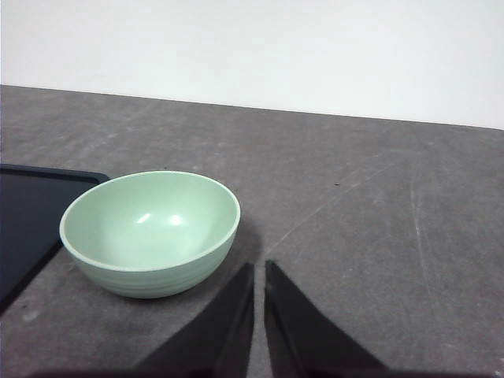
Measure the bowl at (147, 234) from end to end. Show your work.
Actual size ≈ 12.3 cm
Endpoints: (60, 234), (234, 234)
Size in pixels = 234 − 60 = 174 px
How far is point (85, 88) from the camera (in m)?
0.722
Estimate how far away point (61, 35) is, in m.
0.674
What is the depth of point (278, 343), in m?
0.090
